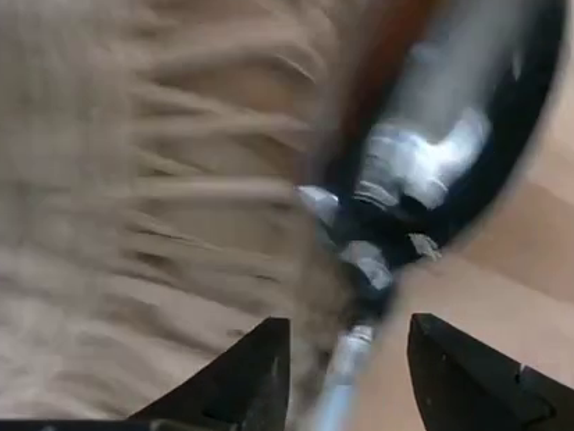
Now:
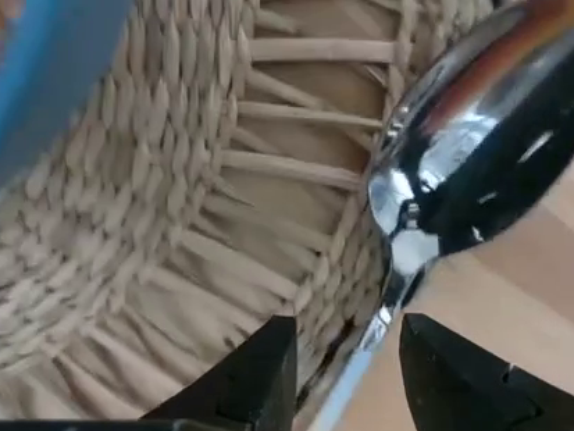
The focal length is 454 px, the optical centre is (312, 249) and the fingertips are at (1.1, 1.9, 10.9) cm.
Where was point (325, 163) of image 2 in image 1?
[254, 174]
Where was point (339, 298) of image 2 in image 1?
[307, 325]
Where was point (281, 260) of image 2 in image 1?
[232, 294]
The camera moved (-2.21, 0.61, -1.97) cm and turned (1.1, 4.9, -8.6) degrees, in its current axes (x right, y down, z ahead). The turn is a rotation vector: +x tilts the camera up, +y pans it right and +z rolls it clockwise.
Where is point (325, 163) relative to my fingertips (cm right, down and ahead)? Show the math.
In image 1: (254, 174)
Lens distortion: small
Without the rotation = (254, 174) rotated by (-1.1, -4.9, 8.6) degrees = (226, 171)
Disparity in x = 226 − 325 = -99 px
Pixels from centre = 226 − 312 = -86 px
Depth = (focal length × move right − pixels from centre × move ahead) / disparity = (454 × (-2.21) − (-86) × (-1.97)) / (-99) = (-1003.34 − 169.42) / (-99) = -1172.76 / (-99) = 11.8 cm
Right of the camera = (x − centre x) × depth / focal length = (325 − 312) × 11.8 / 454 = 0.3 cm
Down from the camera = (y − centre y) × depth / focal length = (163 − 249) × 11.8 / 454 = -2.2 cm
From the fingertips = (right, down, depth) − fingertips = (0.3, -2.2, 11.8) − (1.1, 1.9, 10.9) = (-0.8, -4.1, 0.9) cm
Between the fingers? no
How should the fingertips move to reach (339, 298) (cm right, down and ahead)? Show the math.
In image 1: (307, 325)
Lens distortion: small
Without the rotation = (307, 325) rotated by (-1.1, -4.9, 8.6) degrees = (256, 330)
Disparity in x = 256 − 339 = -83 px
Pixels from centre = 256 − 312 = -56 px
Depth = (focal length × move right − pixels from centre × move ahead) / disparity = (454 × (-2.21) − (-56) × (-1.97)) / (-83) = (-1003.34 − 110.32) / (-83) = -1113.66 / (-83) = 13.4 cm
Right of the camera = (x − centre x) × depth / focal length = (339 − 312) × 13.4 / 454 = 0.8 cm
Down from the camera = (y − centre y) × depth / focal length = (298 − 249) × 13.4 / 454 = 1.4 cm
From the fingertips = (right, down, depth) − fingertips = (0.8, 1.4, 13.4) − (1.1, 1.9, 10.9) = (-0.3, -0.5, 2.5) cm
Between the fingers? no
